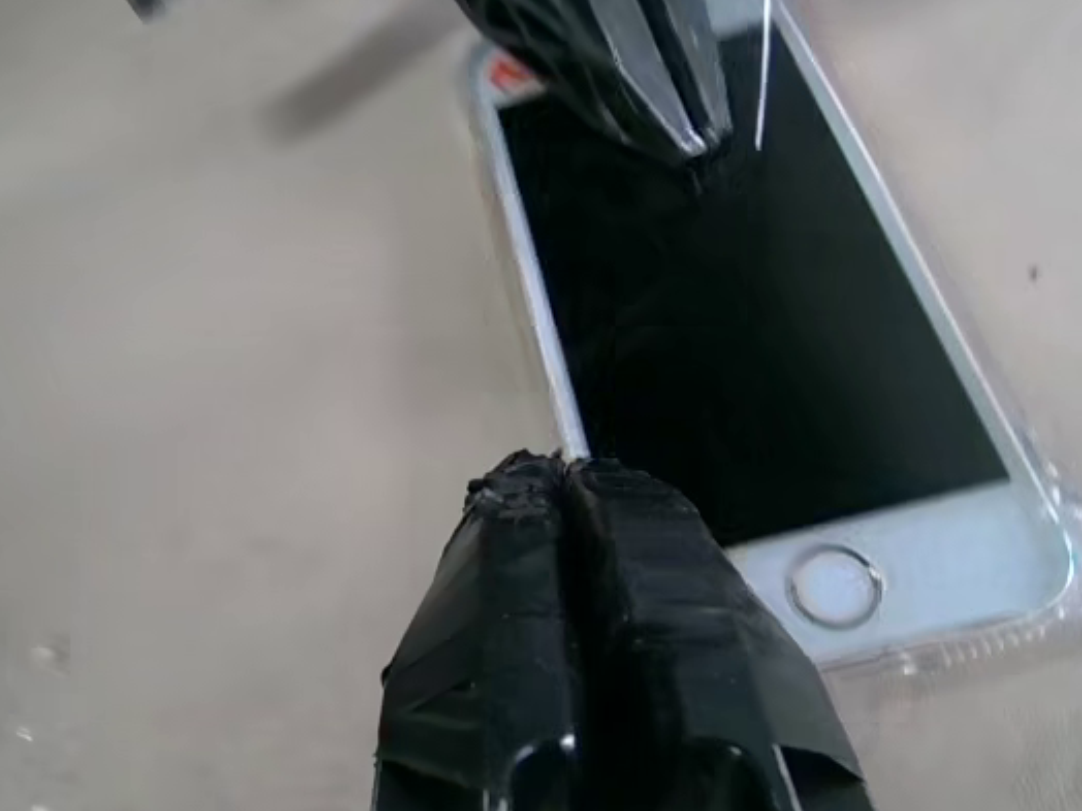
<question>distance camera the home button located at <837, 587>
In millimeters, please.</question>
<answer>approx. 106 mm</answer>
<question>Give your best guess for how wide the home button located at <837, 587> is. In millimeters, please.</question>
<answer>approx. 11 mm</answer>
